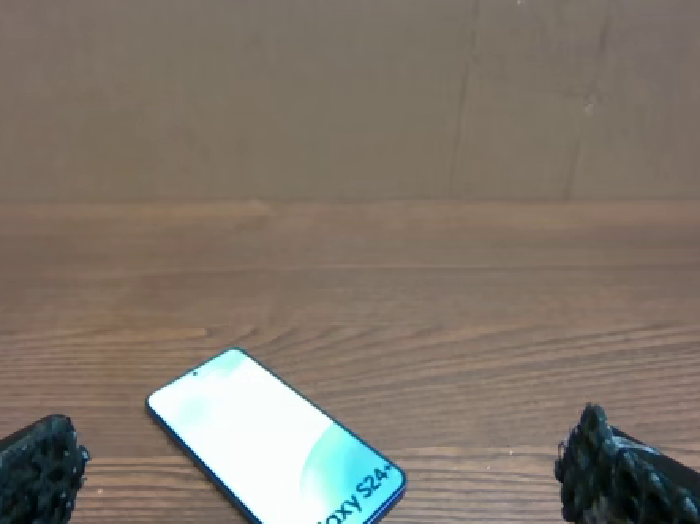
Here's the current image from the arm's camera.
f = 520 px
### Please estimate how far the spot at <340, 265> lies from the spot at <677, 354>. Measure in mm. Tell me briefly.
I'd say 278 mm.

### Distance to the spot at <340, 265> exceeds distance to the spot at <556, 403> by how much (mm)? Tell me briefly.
By about 146 mm.

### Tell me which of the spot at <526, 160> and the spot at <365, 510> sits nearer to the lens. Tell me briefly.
Pretty sure it's the spot at <365, 510>.

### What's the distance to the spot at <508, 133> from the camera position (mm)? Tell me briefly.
The camera is 603 mm from the spot at <508, 133>.

